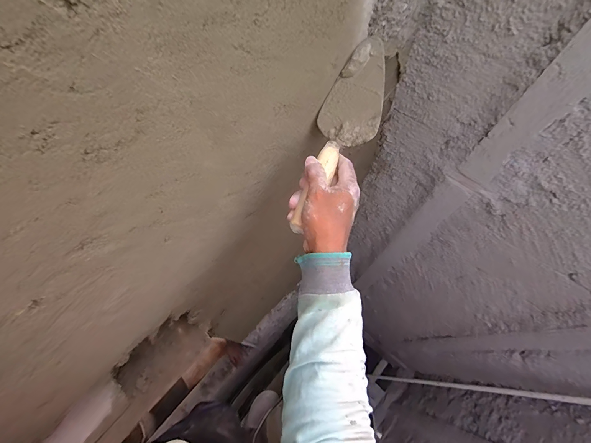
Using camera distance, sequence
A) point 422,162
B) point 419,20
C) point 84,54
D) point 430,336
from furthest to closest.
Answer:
point 430,336 → point 422,162 → point 419,20 → point 84,54

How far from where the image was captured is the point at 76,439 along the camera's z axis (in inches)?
22.19

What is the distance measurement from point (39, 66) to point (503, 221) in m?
0.921

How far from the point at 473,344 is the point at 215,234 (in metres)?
1.418

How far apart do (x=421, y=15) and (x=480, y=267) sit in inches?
30.23

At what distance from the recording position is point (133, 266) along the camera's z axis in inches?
13.33

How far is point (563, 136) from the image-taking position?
548 mm

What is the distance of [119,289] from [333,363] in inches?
10.15

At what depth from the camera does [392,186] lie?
3.205 feet

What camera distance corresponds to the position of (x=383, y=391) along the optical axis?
2507 millimetres

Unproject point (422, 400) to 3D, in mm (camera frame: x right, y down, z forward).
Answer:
(868, 1223, 2064)

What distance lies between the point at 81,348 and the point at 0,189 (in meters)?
0.260

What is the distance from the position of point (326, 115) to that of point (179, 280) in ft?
1.090

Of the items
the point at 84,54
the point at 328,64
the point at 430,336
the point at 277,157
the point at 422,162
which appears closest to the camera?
the point at 84,54

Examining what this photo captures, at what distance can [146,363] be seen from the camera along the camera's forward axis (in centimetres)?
62.6

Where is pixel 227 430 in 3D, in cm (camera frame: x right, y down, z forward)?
(-17.3, 53.0, 75.8)

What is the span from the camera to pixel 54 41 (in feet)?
0.518

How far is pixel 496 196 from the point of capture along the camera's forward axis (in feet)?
2.364

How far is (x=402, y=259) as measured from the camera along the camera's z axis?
50.02 inches

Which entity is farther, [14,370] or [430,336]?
[430,336]

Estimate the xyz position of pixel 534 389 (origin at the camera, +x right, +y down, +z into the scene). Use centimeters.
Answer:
(94.3, 66.4, 120.2)

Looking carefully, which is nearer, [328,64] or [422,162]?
[328,64]
